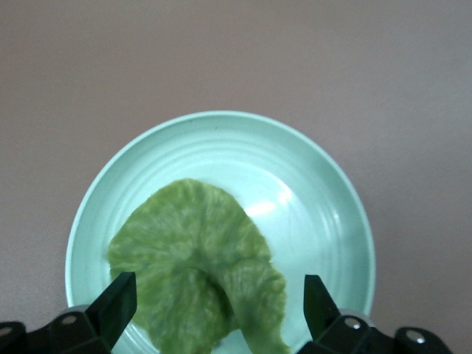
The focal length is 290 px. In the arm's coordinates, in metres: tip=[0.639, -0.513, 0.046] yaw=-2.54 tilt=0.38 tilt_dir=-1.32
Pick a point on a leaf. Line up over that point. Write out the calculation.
Leaf: at (199, 265)
Going straight down, the gripper lands at: (218, 284)
Gap right in the image ≈ -0.012 m
Gap up in the image ≈ 0.012 m
Image right, in the arm's axes = (cos(yaw), sin(yaw)) = (cos(-2.54), sin(-2.54)) = (-0.824, -0.566)
Image up, in the arm's axes = (-sin(yaw), cos(yaw)) = (0.566, -0.824)
Move = gap right × image right + gap up × image up = -0.012 × (-0.824, -0.566) + 0.012 × (0.566, -0.824) = (0.017, -0.003) m
Target = tip + move = (0.639, -0.513) + (0.017, -0.003) = (0.656, -0.516) m
Length of the move = √(0.017² + (-0.003)²) = 0.017 m
Lined up already (within 0.02 m)? 0.017 < 0.02, so yes
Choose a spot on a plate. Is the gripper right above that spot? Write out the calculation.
Plate: at (310, 184)
Going straight down, the gripper lands at: (218, 284)
Gap right in the image ≈ 0.073 m
Gap up in the image ≈ 0.070 m
Image right, in the arm's axes = (cos(yaw), sin(yaw)) = (cos(-2.54), sin(-2.54)) = (-0.824, -0.566)
Image up, in the arm's axes = (-sin(yaw), cos(yaw)) = (0.566, -0.824)
Move = gap right × image right + gap up × image up = 0.073 × (-0.824, -0.566) + 0.070 × (0.566, -0.824) = (-0.021, -0.099) m
Target = tip + move = (0.639, -0.513) + (-0.021, -0.099) = (0.618, -0.612) m
Length of the move = √((-0.021)² + (-0.099)²) = 0.101 m
Lined up (within 0.02 m)? 0.101 ≥ 0.02, so no
